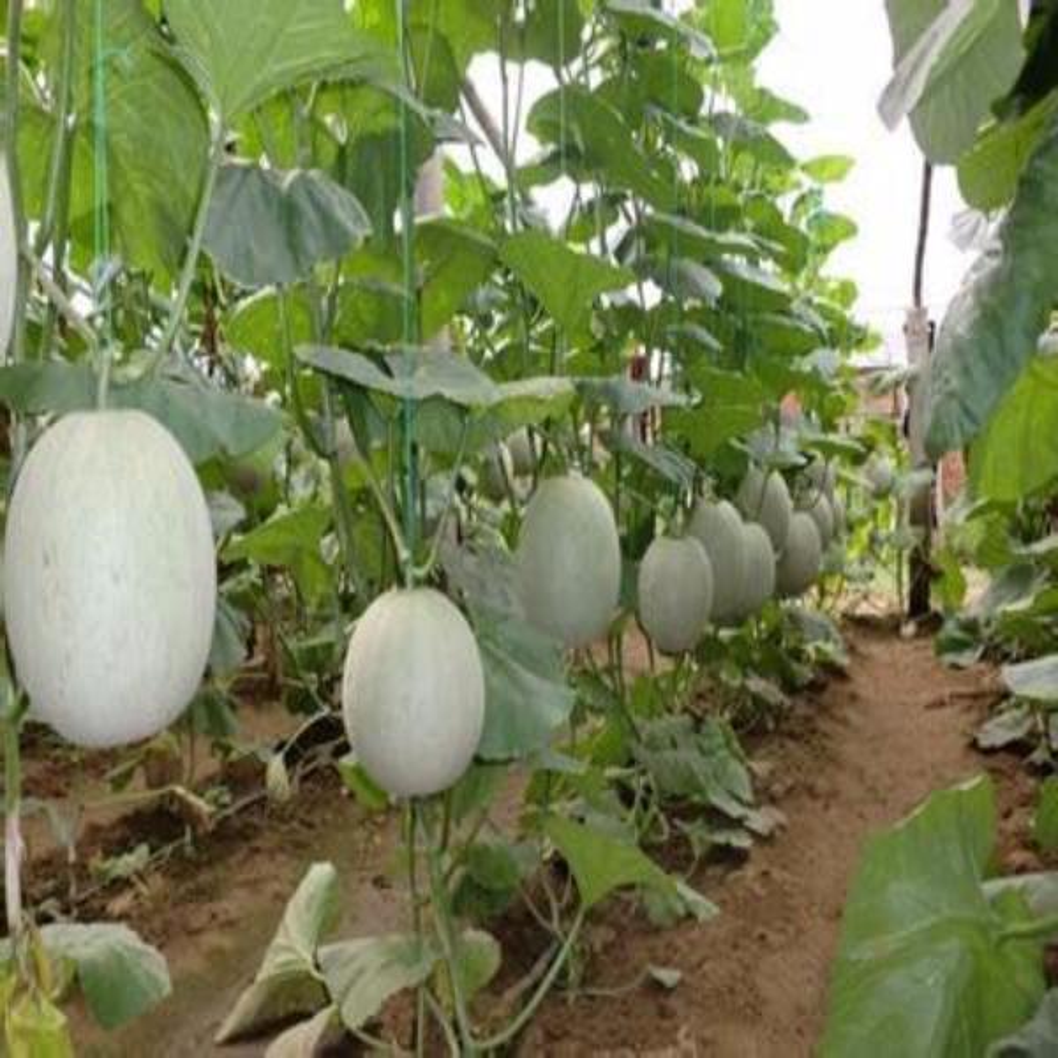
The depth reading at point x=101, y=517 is 4 feet.
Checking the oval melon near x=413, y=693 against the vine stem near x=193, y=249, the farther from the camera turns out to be the oval melon.
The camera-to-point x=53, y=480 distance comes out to 4 feet.
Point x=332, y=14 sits 4 feet from the camera.
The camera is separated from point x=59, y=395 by 4 feet.
